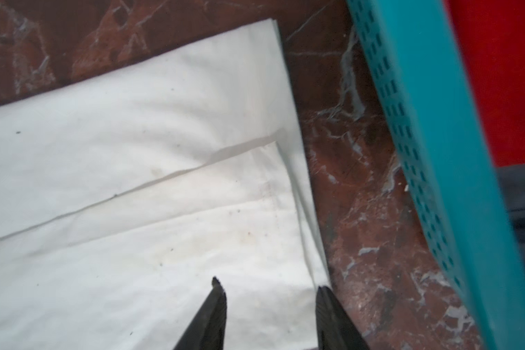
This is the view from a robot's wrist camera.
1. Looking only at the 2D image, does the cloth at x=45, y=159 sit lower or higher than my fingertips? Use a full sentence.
The cloth at x=45, y=159 is higher in the 2D image.
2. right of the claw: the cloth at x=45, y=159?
no
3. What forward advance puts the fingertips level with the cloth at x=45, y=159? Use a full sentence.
Counting only the direction the gripper points, the cloth at x=45, y=159 is ahead of the jaw tips by 95 mm.
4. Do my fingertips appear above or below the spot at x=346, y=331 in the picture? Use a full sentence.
The fingertips appear above the spot at x=346, y=331 in the picture.
